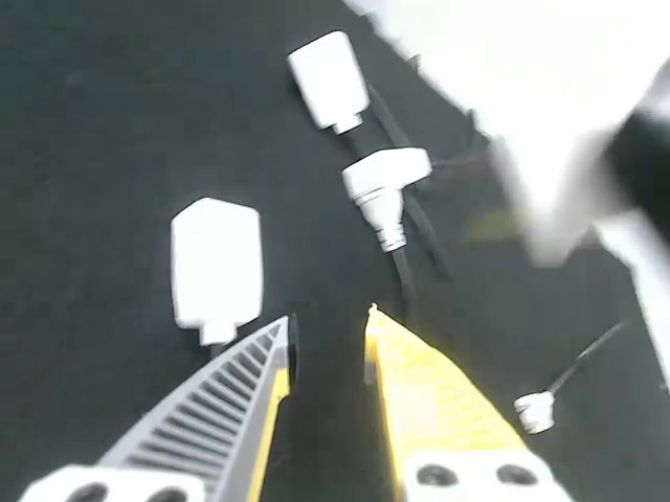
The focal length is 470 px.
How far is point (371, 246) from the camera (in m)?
0.288
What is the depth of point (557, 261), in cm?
48.5
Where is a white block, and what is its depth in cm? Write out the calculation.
Pixel: (216, 259)
Opposite edges: (217, 200), (217, 343)
Apparent size = 343 - 200 = 143 px
Real size ~ 5.7 cm
Depth = focal length * real size / apparent size = 470 * 5.7 / 143 = 18.7 cm
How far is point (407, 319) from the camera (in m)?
0.286
